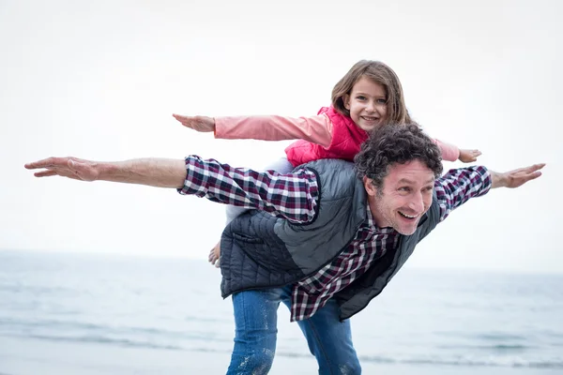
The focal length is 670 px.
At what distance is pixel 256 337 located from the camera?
187cm

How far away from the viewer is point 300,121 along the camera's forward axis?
204cm

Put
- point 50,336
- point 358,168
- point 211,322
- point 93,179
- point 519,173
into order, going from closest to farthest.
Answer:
1. point 93,179
2. point 358,168
3. point 519,173
4. point 50,336
5. point 211,322

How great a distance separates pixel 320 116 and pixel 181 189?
0.62 metres

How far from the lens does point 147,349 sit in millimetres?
4469

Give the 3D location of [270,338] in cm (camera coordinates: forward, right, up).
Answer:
(190, -3, -43)

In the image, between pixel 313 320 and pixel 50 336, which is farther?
pixel 50 336

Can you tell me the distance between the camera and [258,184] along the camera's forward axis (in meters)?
1.75

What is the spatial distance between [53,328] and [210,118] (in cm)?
373

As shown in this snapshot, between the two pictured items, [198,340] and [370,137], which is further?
[198,340]

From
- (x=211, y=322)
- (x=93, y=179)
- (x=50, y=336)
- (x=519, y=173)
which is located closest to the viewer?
(x=93, y=179)

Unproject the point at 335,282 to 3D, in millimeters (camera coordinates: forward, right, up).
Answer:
(2059, 166, -293)

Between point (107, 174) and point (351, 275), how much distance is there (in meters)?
0.85

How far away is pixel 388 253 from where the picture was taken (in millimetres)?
2033

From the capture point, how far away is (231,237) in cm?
205

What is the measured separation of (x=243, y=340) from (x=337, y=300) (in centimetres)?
41

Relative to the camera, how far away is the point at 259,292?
1.96 m

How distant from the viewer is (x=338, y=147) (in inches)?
81.9

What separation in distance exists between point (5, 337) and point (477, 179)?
363 centimetres

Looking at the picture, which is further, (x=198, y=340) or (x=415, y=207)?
(x=198, y=340)

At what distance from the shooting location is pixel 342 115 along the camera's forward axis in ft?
7.12

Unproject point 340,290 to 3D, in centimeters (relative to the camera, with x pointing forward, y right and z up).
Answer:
(214, 19, -33)

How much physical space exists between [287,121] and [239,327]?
0.62m
